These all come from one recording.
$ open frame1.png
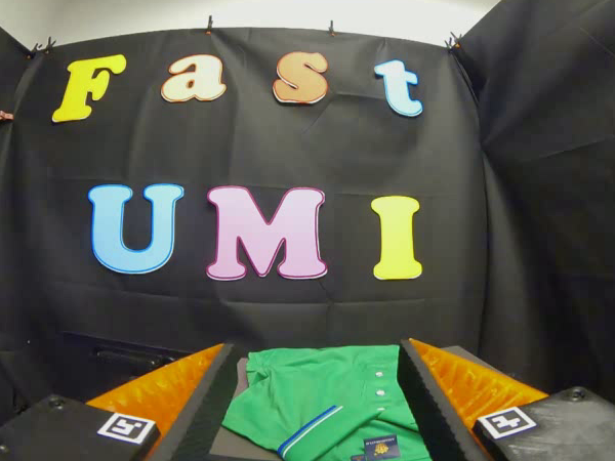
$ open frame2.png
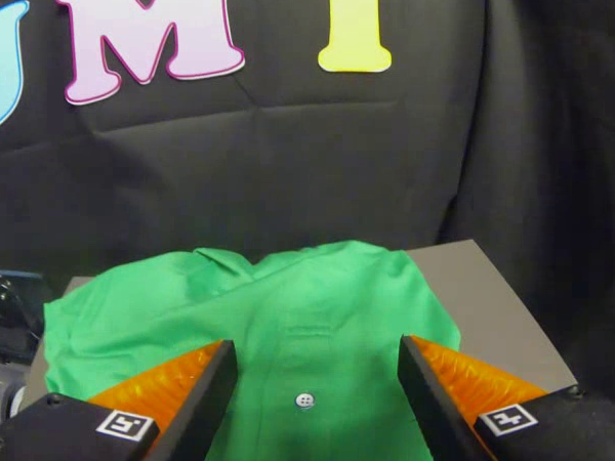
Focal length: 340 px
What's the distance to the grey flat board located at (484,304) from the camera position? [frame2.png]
~8.2 inches

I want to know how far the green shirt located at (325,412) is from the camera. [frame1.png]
~11.9 inches

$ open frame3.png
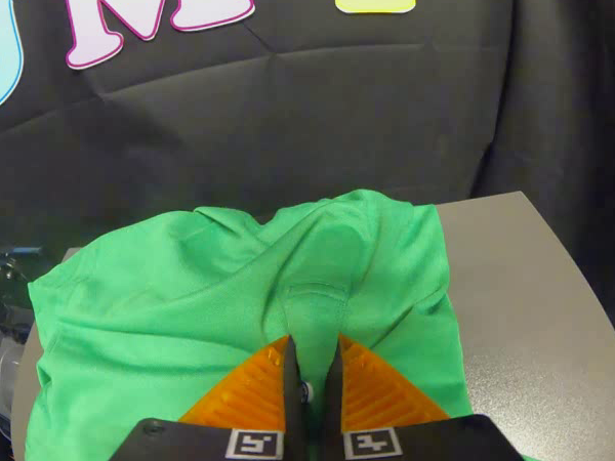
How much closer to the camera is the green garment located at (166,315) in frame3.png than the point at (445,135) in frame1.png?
36.1 inches

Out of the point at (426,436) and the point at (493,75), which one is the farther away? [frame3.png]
The point at (493,75)

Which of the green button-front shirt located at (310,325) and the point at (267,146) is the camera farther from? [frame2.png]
The point at (267,146)

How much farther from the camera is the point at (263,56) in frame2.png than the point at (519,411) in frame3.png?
16.3 inches

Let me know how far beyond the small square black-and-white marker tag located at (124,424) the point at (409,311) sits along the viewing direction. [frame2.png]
~4.8 inches

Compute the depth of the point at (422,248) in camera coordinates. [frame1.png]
~39.1 inches

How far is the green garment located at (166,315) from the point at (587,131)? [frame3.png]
~28.9 inches

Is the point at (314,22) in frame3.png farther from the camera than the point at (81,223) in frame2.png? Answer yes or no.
No

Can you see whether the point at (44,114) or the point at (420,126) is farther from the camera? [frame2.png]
The point at (420,126)

